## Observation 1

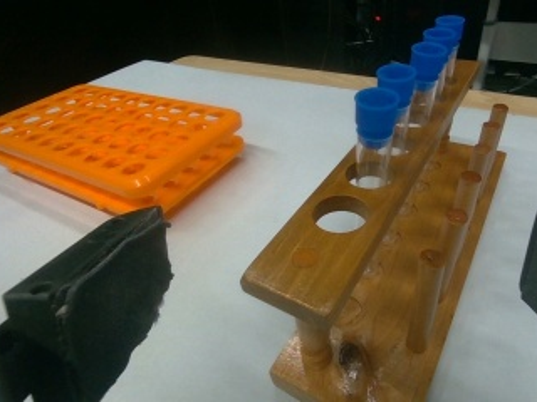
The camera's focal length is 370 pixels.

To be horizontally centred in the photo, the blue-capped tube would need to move left.
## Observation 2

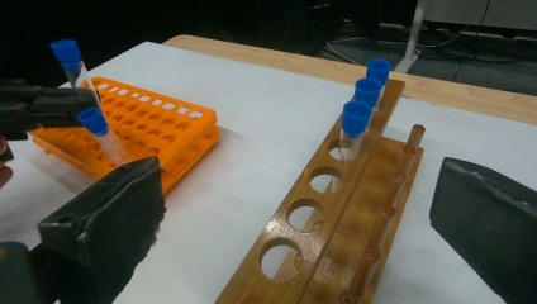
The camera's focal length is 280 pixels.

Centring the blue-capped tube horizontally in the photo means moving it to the right.
